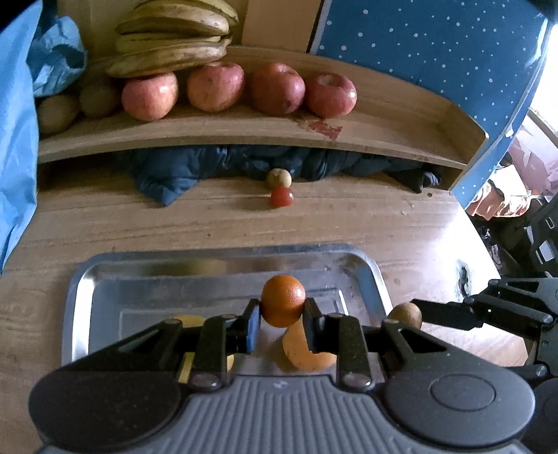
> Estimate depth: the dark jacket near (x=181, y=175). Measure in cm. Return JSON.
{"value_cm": 26.4}
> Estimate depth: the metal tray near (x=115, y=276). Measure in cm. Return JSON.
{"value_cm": 20.4}
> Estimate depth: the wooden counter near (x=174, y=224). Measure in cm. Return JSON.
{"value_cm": 25.5}
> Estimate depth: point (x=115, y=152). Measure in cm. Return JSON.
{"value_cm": 24.8}
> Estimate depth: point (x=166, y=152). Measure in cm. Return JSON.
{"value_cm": 24.8}
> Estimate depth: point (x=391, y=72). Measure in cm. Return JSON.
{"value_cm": 31.8}
